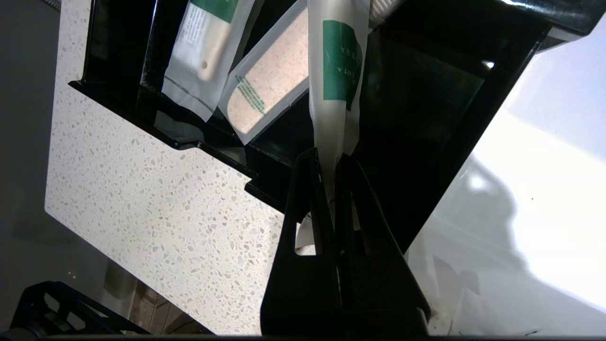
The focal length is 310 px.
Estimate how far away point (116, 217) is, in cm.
27.7
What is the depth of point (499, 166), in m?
0.168
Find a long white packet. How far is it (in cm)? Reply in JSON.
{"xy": [211, 29], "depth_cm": 17.2}
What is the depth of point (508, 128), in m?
0.165
